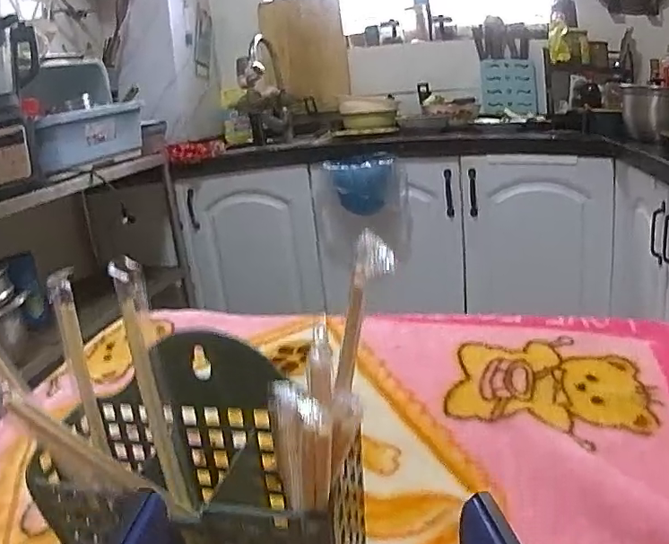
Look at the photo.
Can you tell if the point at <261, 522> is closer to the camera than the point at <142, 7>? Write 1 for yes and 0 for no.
1
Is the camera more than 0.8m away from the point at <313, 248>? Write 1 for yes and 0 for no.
1
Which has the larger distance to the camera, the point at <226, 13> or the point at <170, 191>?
The point at <226, 13> is the more distant one.
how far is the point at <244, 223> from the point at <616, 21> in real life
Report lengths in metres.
It's about 1.44m.
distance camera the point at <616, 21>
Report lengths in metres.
1.59m, roughly.
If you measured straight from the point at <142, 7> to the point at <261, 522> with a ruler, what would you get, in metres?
Somewhere around 1.96m.
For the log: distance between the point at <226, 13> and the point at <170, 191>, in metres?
Around 0.87m, point to point.
